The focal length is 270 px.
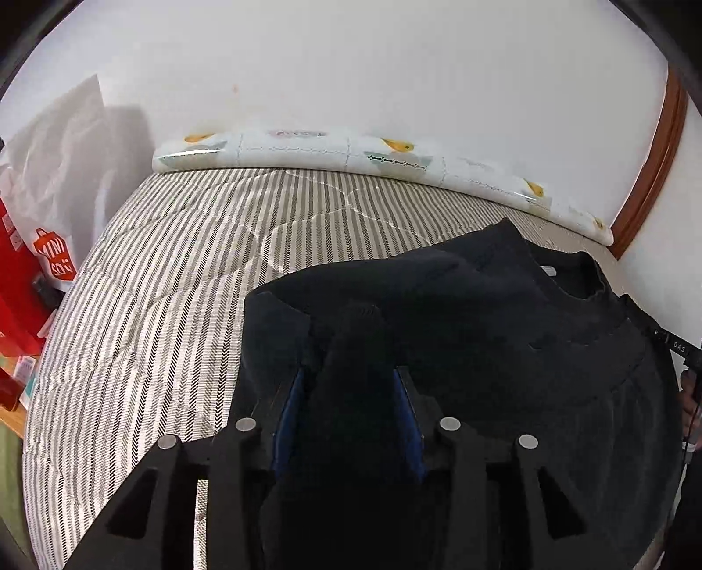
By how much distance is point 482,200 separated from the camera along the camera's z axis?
339 millimetres

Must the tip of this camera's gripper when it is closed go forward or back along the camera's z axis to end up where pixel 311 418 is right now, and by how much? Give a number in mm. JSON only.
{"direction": "back", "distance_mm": 25}

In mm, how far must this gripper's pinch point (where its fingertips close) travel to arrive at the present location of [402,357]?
31

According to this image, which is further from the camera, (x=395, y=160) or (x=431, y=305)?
(x=395, y=160)

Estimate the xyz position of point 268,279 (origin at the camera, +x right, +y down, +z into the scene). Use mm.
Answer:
(-54, -16, 178)

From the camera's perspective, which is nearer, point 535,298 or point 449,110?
point 535,298

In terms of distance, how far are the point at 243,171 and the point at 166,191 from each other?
0.308 feet

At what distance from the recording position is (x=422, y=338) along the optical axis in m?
0.15

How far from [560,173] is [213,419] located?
590 millimetres

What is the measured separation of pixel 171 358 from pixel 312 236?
141mm

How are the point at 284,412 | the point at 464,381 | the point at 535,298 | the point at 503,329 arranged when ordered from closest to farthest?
1. the point at 284,412
2. the point at 464,381
3. the point at 503,329
4. the point at 535,298

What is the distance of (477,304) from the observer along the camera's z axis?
6.45 inches

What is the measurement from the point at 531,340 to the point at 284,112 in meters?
0.36

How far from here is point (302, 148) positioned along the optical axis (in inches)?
10.65

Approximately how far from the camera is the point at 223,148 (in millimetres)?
252

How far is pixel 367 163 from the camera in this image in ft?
0.94

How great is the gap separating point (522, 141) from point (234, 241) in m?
0.43

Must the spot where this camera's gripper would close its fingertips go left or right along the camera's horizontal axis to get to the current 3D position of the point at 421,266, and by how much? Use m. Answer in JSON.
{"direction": "right", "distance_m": 0.045}

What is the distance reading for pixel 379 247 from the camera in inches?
8.66

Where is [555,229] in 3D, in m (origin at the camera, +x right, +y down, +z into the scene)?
(0.365, -0.129, 0.359)

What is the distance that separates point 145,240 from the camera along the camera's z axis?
0.18 m

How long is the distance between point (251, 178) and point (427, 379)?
0.863ft

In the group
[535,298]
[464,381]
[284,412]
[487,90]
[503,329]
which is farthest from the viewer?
[487,90]

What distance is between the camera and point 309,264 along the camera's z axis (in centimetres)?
19.3

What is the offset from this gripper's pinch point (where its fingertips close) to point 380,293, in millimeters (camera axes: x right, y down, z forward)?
(18, -40, 17)

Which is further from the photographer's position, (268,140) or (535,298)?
(268,140)

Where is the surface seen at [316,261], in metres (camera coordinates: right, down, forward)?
(-0.023, -0.031, 0.197)
